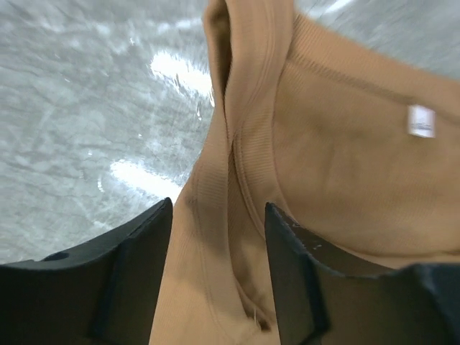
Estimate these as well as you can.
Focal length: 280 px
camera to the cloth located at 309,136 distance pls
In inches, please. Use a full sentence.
From where the picture was taken, the cloth located at 309,136 is about 6.3 inches away.
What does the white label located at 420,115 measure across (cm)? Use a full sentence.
The width across the white label located at 420,115 works out to 1.2 centimetres.
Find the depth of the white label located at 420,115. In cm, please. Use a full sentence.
The estimated depth of the white label located at 420,115 from the camera is 14.8 centimetres.
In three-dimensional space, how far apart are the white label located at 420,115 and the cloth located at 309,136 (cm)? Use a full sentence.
The direct distance between the white label located at 420,115 and the cloth located at 309,136 works out to 5.8 centimetres.
